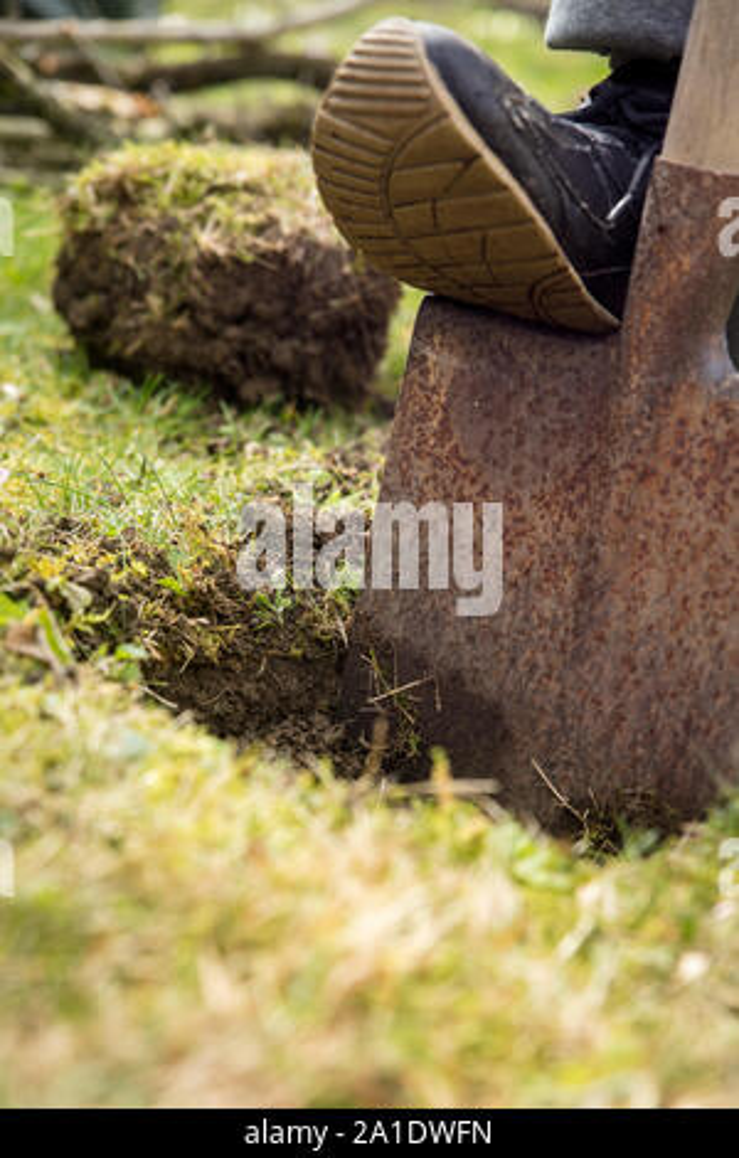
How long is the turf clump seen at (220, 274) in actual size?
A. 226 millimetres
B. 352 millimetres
A.
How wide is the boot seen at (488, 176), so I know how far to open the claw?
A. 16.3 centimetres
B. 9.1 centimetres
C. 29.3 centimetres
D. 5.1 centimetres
B.
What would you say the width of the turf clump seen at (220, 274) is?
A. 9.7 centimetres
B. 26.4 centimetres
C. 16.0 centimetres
C.
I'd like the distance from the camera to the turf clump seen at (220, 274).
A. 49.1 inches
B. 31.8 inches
A.
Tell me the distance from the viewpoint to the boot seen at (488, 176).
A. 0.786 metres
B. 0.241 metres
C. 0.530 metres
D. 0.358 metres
A.
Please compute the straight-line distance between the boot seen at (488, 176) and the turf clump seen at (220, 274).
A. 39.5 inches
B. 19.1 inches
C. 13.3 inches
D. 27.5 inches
B.
